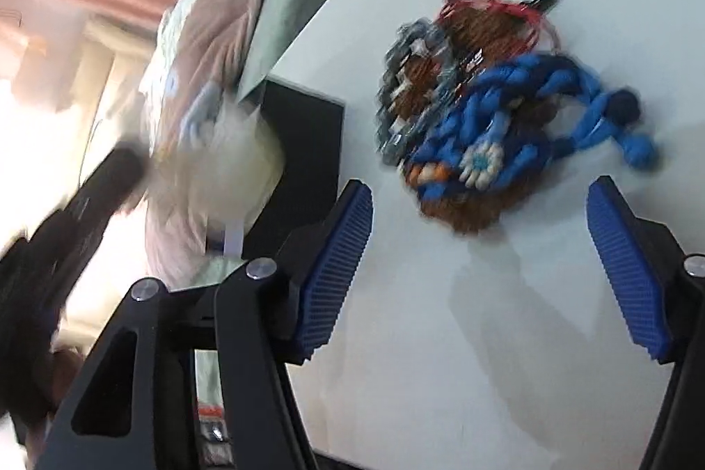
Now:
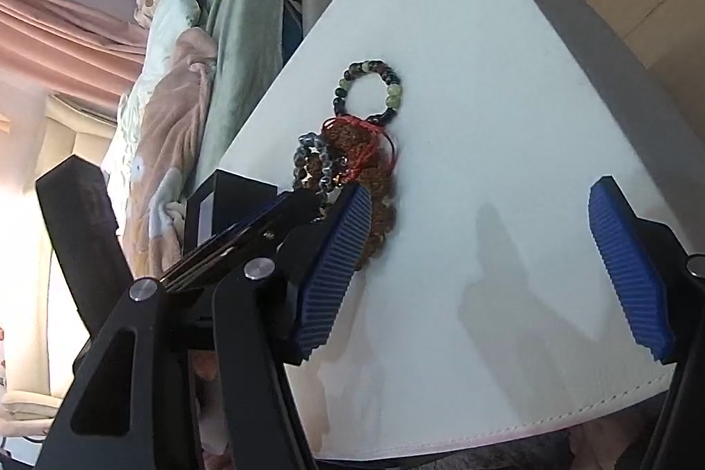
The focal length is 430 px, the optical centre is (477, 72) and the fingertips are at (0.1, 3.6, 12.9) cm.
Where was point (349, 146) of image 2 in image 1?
[487, 40]
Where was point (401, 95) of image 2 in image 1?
out of view
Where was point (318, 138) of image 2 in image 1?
[433, 27]
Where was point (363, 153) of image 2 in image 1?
[510, 50]
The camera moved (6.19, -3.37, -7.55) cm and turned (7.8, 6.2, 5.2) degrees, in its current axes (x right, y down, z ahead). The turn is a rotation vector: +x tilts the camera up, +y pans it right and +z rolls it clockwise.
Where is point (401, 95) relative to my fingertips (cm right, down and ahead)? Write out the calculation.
In image 1: out of view, so can't triangulate
Depth by eye ≈ 25.8 cm
Right of the camera = (x - centre x) × depth / focal length = (401 - 477) × 25.8 / 430 = -4.6 cm
Down from the camera = (y - centre y) × depth / focal length = (95 - 72) × 25.8 / 430 = 1.4 cm
From the fingertips = (right, down, depth) - fingertips = (-4.6, 1.4, 25.8) - (0.1, 3.6, 12.9) = (-4.7, -2.2, 12.9) cm
Is that point where the fingertips would close? no
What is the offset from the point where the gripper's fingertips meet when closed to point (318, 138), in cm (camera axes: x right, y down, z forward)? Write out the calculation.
In image 1: (433, 27)
Lens distortion: too large to triangulate
Depth by eye ≈ 25.3 cm
Right of the camera ≈ -9.9 cm
Down from the camera ≈ 4.1 cm
From the fingertips = (right, down, depth) - fingertips = (-9.9, 4.1, 25.3) - (0.1, 3.6, 12.9) = (-10.0, 0.5, 12.4) cm
Is that point where the fingertips would close? no
